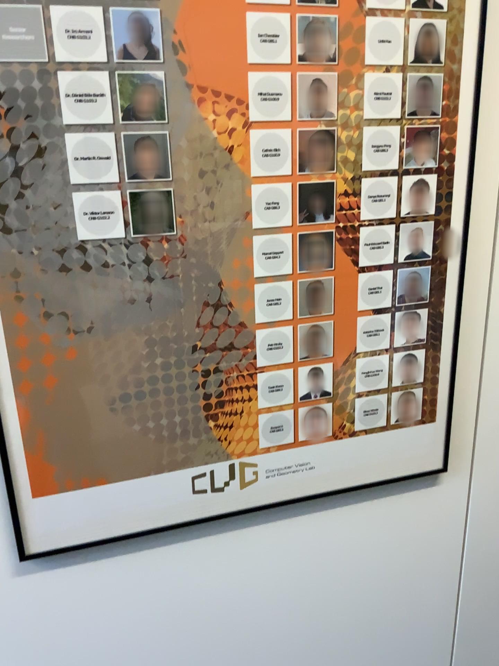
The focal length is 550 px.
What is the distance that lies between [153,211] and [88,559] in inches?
27.2

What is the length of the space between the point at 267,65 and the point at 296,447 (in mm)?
721

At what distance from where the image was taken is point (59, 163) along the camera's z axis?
869mm

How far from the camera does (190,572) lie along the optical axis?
3.85 feet

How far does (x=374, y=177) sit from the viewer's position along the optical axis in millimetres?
1028

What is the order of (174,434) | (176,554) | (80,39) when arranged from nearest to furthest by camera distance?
(80,39) < (174,434) < (176,554)

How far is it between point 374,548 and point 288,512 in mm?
262

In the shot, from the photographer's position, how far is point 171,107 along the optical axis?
892mm

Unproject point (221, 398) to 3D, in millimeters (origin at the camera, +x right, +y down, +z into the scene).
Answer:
(-53, 138, 1061)

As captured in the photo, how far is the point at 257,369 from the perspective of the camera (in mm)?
1065

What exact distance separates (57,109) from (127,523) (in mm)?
751

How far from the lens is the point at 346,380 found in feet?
3.70

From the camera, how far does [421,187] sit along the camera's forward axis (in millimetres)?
1064

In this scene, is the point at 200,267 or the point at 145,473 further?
the point at 145,473

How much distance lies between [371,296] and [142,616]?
82 centimetres

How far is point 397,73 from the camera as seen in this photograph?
3.24ft

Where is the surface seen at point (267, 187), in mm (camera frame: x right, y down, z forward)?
(34, -243, 974)

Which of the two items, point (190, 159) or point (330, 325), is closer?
point (190, 159)

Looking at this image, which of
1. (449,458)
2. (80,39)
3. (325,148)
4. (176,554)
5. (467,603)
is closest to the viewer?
(80,39)

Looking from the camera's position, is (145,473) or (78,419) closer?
(78,419)

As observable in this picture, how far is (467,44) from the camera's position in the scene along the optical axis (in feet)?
3.31

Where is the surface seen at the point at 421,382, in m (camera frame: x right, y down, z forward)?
(0.37, 0.12, 1.19)

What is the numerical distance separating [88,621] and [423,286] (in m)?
0.97
